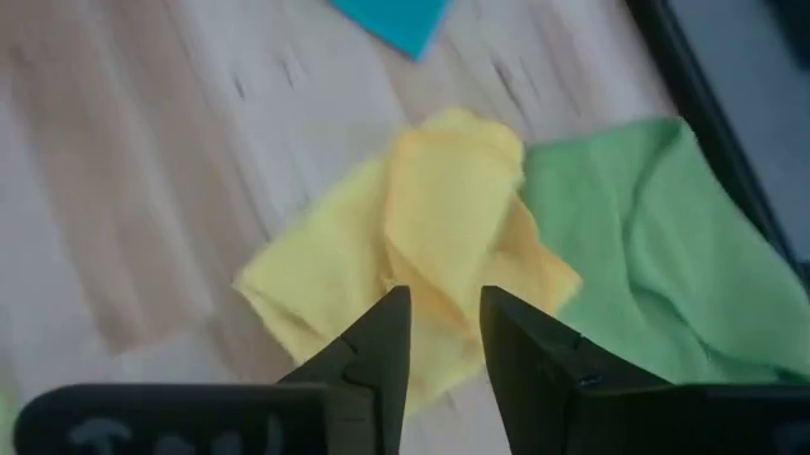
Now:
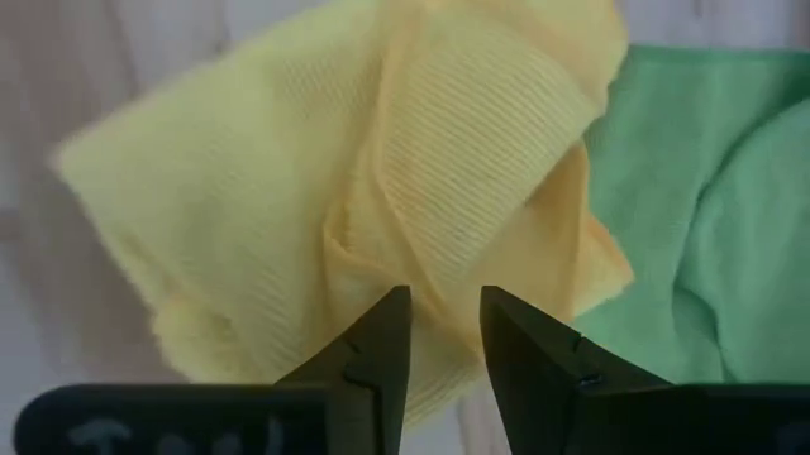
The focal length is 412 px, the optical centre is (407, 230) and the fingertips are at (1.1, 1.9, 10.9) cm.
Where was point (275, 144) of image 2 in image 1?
[349, 249]
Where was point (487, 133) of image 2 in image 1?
[454, 199]
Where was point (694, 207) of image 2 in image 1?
[621, 234]
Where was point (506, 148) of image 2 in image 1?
[468, 205]
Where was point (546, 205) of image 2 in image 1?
[511, 250]
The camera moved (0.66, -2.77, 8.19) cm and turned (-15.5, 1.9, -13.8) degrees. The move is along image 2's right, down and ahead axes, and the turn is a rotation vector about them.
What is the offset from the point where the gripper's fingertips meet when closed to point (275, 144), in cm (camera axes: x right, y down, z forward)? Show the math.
In image 1: (349, 249)
Lens distortion: small
Without the rotation = (349, 249) rotated by (15.5, -1.9, 13.8) degrees = (344, 120)
Parallax in x = 344 - 275 = 69 px
Pixels from centre = 344 - 407 = -63 px
Depth = (focal length · move right - pixels from centre · move ahead) / parallax = (412 · 0.66 - (-63) · 8.19) / 69 = (271.92 - (-515.97)) / 69 = 787.89 / 69 = 11.4 cm
Right of the camera = (x - centre x) · depth / focal length = (275 - 407) · 11.4 / 412 = -3.7 cm
Down from the camera = (y - centre y) · depth / focal length = (144 - 230) · 11.4 / 412 = -2.4 cm
Offset = (right, down, depth) - fingertips = (-3.7, -2.4, 11.4) - (1.1, 1.9, 10.9) = (-4.8, -4.3, 0.5) cm
Between the fingers? no
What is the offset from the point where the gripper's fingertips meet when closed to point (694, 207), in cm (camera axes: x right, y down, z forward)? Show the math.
In image 1: (621, 234)
Lens distortion: small
Without the rotation = (621, 234) rotated by (15.5, -1.9, 13.8) degrees = (614, 173)
Parallax in x = 614 - 694 = -80 px
Pixels from centre = 614 - 407 = 207 px
Depth = (focal length · move right - pixels from centre · move ahead) / parallax = (412 · 0.66 - 207 · 8.19) / (-80) = (271.92 - 1695.33) / (-80) = -1423.41 / (-80) = 17.8 cm
Right of the camera = (x - centre x) · depth / focal length = (694 - 407) · 17.8 / 412 = 12.4 cm
Down from the camera = (y - centre y) · depth / focal length = (207 - 230) · 17.8 / 412 = -1.0 cm
Offset = (right, down, depth) - fingertips = (12.4, -1.0, 17.8) - (1.1, 1.9, 10.9) = (11.3, -2.9, 6.9) cm
Between the fingers? no
